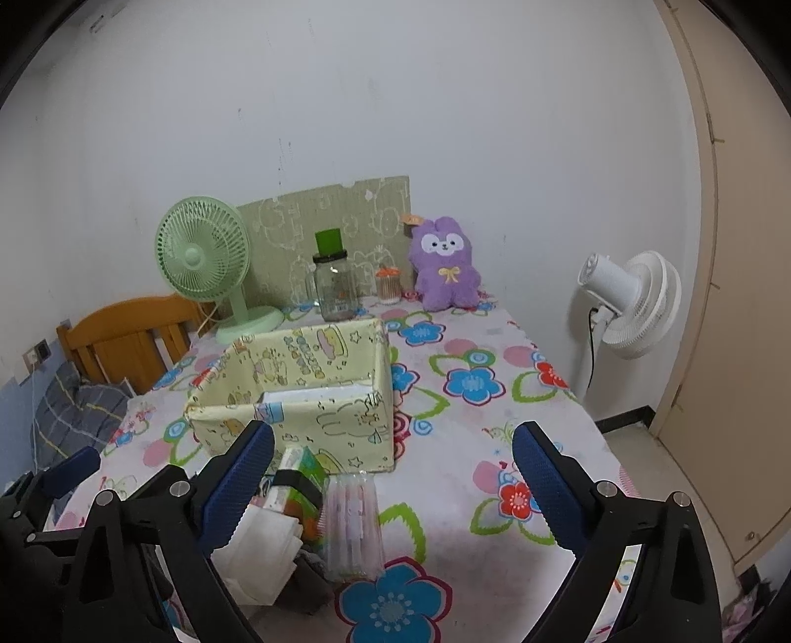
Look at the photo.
Query: The purple plush rabbit at (447, 264) or the folded white cloth at (262, 549), farther from camera?
Options: the folded white cloth | the purple plush rabbit
Result: the purple plush rabbit
Query: What is the true 3D distance from the white floor fan at (628, 301) to the purple plush rabbit at (447, 264)?
Options: 70 centimeters | 46 centimeters
Result: 46 centimeters
Query: Can the hand, opened 20 centimeters, get around the purple plush rabbit at (447, 264)?
Options: No | Yes
Result: Yes
Query: Measure the straight-line distance from the pale yellow cartoon-print fabric box at (306, 390) to the folded white cloth at (262, 549).
Options: 81 centimeters | 45 centimeters | 25 centimeters | 14 centimeters
Result: 25 centimeters
